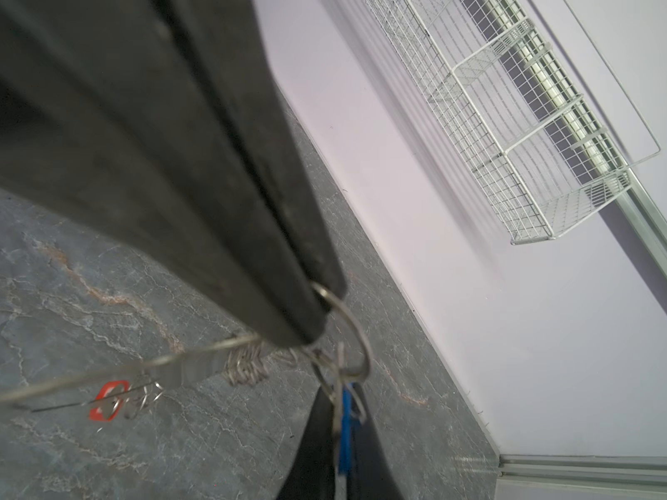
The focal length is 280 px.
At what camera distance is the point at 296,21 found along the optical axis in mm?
583

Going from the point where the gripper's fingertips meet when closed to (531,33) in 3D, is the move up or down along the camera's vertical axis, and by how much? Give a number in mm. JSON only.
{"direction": "up", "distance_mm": 321}

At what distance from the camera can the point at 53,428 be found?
0.231 m

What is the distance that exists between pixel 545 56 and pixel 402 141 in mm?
237

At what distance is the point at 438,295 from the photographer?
0.599 metres

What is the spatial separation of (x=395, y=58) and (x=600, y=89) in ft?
1.020

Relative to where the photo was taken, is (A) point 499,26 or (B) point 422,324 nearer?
(A) point 499,26

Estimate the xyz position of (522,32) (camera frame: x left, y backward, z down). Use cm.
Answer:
(-25.7, -36.8, -27.7)

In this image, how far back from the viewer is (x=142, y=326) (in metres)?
0.292

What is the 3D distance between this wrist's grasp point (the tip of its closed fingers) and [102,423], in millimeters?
267

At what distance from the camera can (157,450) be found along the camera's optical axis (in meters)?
0.264

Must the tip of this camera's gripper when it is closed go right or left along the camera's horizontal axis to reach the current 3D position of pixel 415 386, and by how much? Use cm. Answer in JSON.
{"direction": "right", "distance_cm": 15.0}

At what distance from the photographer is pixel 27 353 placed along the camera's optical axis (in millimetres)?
237

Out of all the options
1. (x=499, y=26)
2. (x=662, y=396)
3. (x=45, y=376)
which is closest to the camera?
(x=45, y=376)

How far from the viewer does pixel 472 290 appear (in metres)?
0.558

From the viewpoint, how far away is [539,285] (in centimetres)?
49.0

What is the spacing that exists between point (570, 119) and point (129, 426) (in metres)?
0.612

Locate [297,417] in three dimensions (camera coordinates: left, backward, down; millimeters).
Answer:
(44, -357, 195)

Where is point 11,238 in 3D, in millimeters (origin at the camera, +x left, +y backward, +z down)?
(289, -257, -10)

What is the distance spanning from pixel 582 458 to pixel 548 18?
701 millimetres

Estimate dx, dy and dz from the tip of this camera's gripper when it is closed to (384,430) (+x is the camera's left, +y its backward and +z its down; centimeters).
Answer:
(-7.8, -33.8, 20.9)

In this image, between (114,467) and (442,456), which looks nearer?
(114,467)

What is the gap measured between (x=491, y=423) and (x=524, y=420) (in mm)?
68

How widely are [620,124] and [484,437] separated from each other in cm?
56.9

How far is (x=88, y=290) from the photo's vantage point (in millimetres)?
277

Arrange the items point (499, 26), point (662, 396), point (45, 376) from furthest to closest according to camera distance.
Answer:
1. point (662, 396)
2. point (499, 26)
3. point (45, 376)
